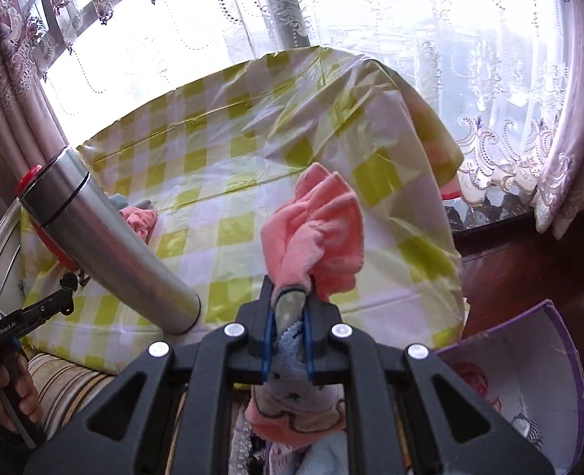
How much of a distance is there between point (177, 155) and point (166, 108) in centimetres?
15.7

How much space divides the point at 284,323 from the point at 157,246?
34.9 cm

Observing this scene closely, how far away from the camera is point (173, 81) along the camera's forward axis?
0.55 m

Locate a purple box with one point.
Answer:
(537, 377)

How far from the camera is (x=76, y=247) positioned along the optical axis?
5.42 inches

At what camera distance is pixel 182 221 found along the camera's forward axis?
38.9 centimetres

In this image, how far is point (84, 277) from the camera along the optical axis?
363mm

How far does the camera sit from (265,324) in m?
0.09

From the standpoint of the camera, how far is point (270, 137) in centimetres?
44.9

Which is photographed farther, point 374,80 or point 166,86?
point 166,86

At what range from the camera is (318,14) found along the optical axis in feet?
1.48

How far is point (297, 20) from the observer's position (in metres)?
0.47

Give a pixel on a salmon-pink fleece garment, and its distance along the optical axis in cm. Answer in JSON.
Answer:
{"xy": [319, 231], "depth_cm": 11.3}

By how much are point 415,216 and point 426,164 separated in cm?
5.8

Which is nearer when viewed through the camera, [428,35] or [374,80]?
[374,80]

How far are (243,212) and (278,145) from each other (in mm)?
149

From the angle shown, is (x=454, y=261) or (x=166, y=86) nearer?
(x=454, y=261)

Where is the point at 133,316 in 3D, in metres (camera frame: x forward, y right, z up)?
(0.282, -0.217, -0.114)

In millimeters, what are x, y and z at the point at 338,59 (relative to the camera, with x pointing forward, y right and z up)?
(332, 79, 293)
